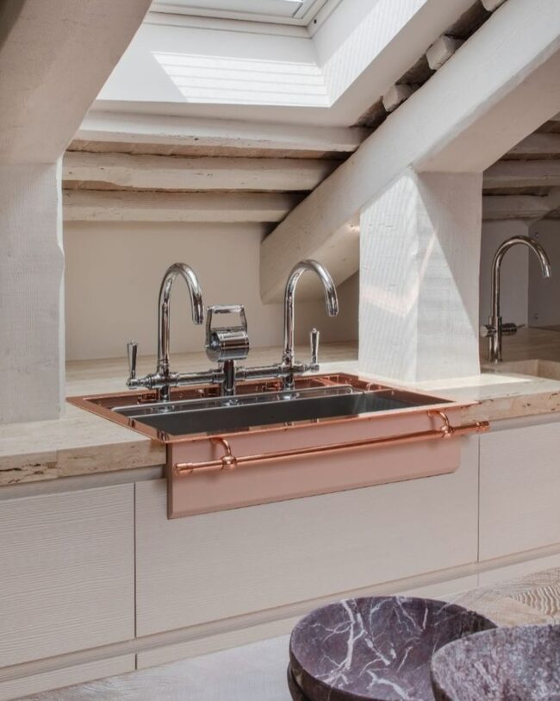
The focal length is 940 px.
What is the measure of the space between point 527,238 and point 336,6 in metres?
1.03

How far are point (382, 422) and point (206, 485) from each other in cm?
49

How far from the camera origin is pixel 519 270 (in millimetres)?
4020

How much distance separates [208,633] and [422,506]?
2.05 ft

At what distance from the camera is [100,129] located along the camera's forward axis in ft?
8.19

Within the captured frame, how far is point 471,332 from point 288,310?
0.58 m

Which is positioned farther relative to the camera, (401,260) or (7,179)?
(401,260)

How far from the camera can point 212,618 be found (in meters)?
2.08

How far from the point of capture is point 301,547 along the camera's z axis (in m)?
2.17

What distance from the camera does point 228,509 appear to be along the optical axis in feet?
6.79

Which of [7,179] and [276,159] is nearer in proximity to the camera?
[7,179]

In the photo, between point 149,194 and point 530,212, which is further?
point 530,212

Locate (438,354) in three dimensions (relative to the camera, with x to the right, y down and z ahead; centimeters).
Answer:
(46, 1, 271)

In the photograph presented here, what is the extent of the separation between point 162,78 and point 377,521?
4.19 ft

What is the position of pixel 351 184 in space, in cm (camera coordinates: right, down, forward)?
(22, -50, 288)

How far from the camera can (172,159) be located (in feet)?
9.21

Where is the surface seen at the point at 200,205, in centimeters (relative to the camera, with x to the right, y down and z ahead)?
(-26, -48, 311)

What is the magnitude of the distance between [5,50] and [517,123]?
1.37 meters

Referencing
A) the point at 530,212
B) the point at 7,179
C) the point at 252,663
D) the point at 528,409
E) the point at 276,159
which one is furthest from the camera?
the point at 530,212

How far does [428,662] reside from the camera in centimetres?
108

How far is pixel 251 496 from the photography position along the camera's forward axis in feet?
6.83

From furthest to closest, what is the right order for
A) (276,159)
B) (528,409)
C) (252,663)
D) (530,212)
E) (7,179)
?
(530,212) → (276,159) → (528,409) → (7,179) → (252,663)

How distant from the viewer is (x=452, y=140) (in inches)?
96.5
